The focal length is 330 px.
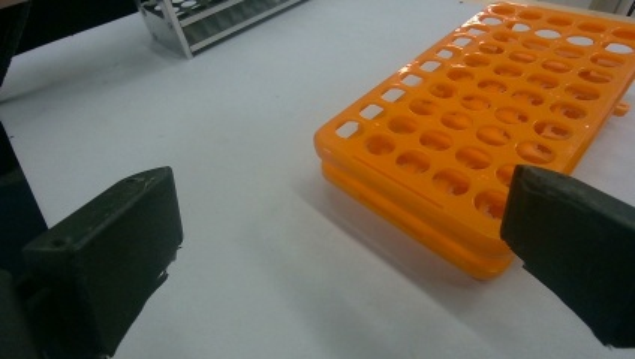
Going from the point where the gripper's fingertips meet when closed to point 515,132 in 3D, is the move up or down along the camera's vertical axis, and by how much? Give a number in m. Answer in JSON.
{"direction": "up", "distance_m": 0.033}

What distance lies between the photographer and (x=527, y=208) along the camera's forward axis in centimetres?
7.5

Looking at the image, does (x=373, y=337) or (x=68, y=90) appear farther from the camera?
(x=68, y=90)

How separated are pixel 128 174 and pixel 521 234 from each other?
27.7 centimetres

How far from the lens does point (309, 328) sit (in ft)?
0.557

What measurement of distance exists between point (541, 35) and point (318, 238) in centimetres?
23.5

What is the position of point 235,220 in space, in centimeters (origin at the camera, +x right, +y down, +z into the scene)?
(-5.5, 2.8, 22.2)

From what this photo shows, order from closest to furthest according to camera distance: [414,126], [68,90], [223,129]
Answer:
[414,126] < [223,129] < [68,90]

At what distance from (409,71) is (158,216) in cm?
20.7

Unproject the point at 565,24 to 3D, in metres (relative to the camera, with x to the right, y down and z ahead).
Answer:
(0.202, -0.126, 0.263)

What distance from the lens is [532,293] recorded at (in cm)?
17.0

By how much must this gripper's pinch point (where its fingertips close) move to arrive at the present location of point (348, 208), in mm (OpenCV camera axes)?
(12, 13, 107)

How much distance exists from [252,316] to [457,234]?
0.115 metres

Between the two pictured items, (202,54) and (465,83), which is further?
(202,54)

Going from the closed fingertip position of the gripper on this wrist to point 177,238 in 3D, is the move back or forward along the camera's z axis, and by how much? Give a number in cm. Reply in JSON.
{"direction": "back", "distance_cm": 2.7}

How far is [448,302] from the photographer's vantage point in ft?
0.562

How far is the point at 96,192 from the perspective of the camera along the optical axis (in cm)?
25.4

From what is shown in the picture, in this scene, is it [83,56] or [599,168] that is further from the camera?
[83,56]

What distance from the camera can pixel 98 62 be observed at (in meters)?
0.408

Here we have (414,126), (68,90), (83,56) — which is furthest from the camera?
(83,56)

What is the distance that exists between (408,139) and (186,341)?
6.44 inches

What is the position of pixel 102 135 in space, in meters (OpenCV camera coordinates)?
(-0.201, -0.041, 0.304)

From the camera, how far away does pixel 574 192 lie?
6.7 centimetres

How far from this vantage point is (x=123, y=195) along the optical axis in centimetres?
7.1

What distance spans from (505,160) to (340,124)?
92 mm

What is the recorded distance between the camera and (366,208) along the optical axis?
0.218 m

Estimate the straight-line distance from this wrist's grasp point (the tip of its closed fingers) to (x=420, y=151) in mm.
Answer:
84
